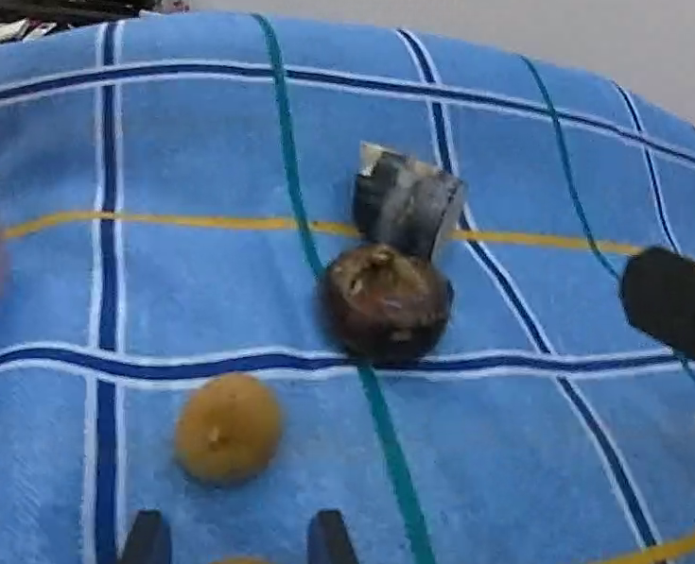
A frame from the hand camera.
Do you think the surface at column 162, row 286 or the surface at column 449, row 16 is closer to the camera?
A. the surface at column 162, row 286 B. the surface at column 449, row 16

A

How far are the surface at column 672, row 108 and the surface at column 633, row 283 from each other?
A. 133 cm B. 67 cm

A

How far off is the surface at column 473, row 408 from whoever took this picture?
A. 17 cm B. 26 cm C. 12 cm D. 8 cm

A

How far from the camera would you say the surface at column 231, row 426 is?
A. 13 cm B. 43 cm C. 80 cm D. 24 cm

A

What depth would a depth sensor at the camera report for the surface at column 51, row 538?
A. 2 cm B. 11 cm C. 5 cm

B

